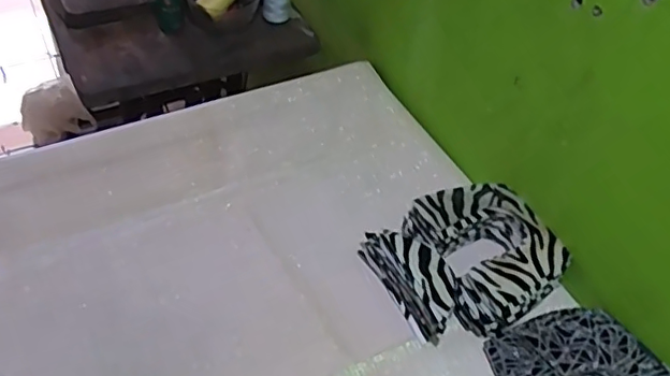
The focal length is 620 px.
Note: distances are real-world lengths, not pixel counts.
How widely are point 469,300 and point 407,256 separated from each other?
0.08 m

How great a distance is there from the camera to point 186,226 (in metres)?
0.75

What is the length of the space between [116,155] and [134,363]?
28.2 cm

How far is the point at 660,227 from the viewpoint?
62.8 centimetres

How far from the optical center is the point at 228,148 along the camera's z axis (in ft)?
2.72

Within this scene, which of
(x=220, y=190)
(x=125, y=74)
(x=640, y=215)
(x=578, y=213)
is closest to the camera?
(x=640, y=215)

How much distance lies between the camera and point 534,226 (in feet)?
2.44

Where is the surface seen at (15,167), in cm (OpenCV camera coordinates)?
(-40.4, -2.6, 76.0)

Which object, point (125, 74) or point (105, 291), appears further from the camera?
point (125, 74)

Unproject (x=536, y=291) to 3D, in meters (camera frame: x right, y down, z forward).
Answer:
(0.213, 0.109, 0.689)

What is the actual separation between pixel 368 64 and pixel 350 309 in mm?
438

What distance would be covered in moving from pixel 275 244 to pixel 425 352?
0.21 m

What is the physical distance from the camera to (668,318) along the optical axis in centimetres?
65.4

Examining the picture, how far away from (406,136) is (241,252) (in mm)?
295

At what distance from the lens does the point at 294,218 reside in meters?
0.77

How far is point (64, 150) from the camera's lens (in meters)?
0.78

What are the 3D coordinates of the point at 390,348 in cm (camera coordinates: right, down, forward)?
(5.7, 16.7, 66.8)

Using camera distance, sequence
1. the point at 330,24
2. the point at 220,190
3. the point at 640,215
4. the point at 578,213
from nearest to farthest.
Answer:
1. the point at 640,215
2. the point at 578,213
3. the point at 220,190
4. the point at 330,24

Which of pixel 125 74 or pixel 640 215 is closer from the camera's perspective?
pixel 640 215

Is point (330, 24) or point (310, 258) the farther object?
point (330, 24)

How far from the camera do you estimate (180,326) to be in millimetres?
666

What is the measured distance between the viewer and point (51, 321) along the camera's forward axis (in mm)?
644

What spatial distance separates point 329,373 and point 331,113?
1.276ft
